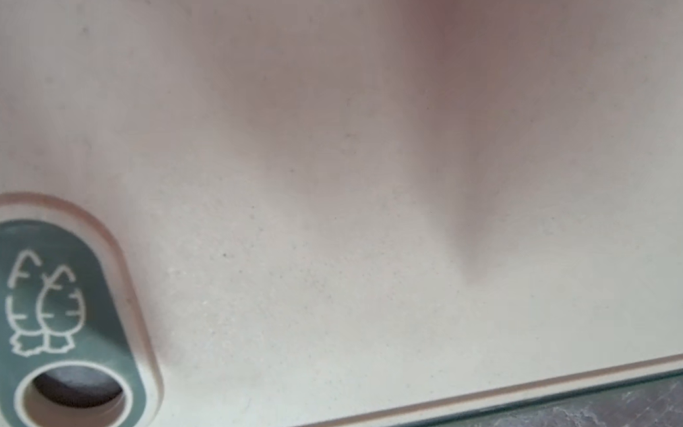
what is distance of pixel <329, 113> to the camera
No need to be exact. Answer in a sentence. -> The depth is 10 cm.
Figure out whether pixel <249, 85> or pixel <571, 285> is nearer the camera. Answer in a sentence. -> It looks like pixel <249, 85> is nearer.
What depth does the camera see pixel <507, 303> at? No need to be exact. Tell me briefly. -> 14 cm, roughly.
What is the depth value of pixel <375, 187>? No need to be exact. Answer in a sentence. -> The camera is 11 cm from pixel <375, 187>.
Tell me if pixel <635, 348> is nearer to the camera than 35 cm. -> yes
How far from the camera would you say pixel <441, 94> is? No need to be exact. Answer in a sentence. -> The depth is 10 cm.
